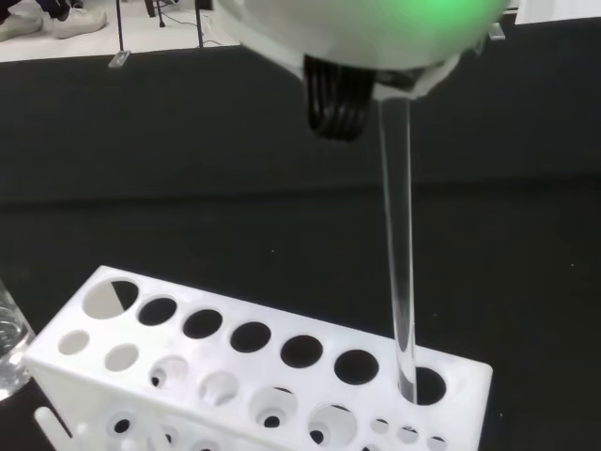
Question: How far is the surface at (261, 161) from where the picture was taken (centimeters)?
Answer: Depth: 56.9 centimeters.

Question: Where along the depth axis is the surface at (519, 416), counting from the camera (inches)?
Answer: About 13.5 inches from the camera.

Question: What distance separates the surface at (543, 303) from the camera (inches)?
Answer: 15.9 inches, roughly.

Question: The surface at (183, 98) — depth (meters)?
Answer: About 0.682 meters from the camera.

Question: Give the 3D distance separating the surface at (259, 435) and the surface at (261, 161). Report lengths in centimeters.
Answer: Best guess: 35.4 centimeters.

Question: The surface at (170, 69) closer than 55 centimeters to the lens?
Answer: no

